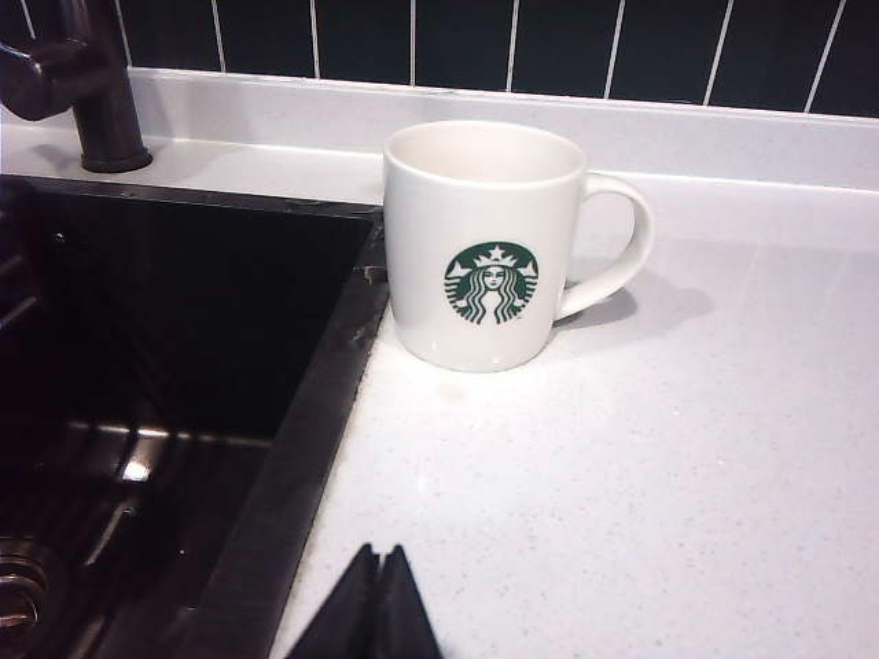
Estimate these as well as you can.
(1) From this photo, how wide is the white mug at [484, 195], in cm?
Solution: About 12.3 centimetres.
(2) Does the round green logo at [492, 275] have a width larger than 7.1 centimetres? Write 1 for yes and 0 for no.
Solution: 0
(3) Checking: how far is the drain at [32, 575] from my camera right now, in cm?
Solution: I'd say 41.2 centimetres.
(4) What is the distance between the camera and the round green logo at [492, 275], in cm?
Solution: About 25.3 centimetres from the camera.
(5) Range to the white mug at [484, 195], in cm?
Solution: Looks like 23.3 centimetres.
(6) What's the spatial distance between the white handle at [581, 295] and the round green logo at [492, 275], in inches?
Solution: Straight line: 2.8 inches.
